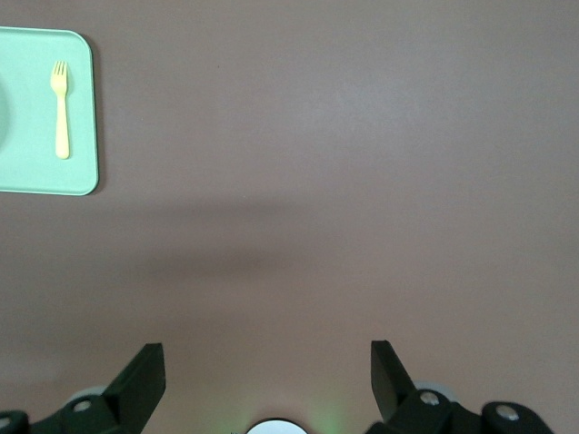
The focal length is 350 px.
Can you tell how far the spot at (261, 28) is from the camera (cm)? 55.3
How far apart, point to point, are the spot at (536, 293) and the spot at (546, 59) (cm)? 39.6
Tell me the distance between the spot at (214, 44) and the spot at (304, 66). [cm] 14.8
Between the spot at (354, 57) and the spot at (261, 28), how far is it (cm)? 15.5
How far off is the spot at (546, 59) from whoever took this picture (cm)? 54.5
